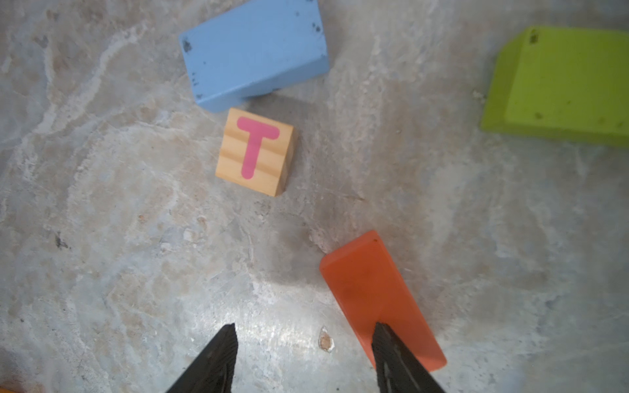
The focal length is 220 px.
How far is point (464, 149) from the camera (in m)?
0.10
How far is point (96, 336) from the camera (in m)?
0.15
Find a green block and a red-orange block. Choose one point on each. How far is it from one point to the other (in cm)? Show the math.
Green block: at (560, 84), depth ≈ 7.6 cm
Red-orange block: at (359, 271), depth ≈ 9.0 cm
Offset in the image plane ≈ 9.1 cm
Depth offset = 9.0 - 7.6 = 1.4 cm
Straight-line distance = sqrt(offset in the image plane^2 + depth offset^2) = sqrt(9.1^2 + 1.4^2) = 9.2 cm
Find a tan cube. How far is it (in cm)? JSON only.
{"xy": [258, 140], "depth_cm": 9.7}
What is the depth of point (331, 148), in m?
0.11
